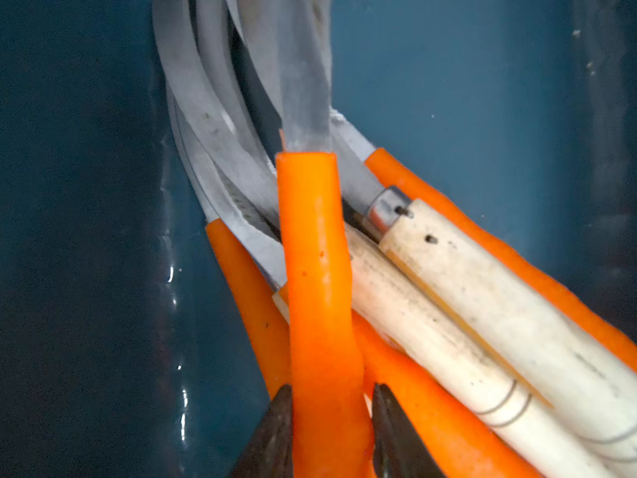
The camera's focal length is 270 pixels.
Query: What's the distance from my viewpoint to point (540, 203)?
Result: The depth at point (540, 203) is 4.8 inches.
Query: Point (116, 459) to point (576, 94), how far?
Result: The distance of point (116, 459) from point (576, 94) is about 9.9 inches.
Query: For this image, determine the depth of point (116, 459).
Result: The camera is separated from point (116, 459) by 4.5 inches.
